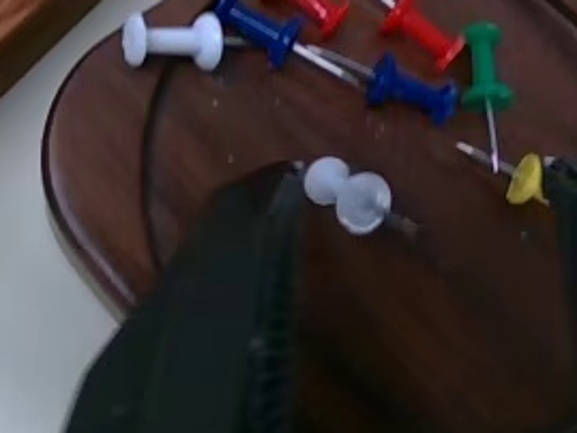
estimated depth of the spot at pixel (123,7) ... 0.130 m
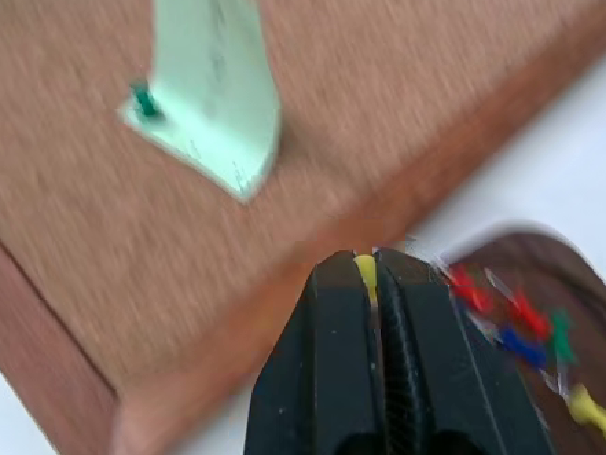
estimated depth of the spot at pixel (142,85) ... 0.181 m
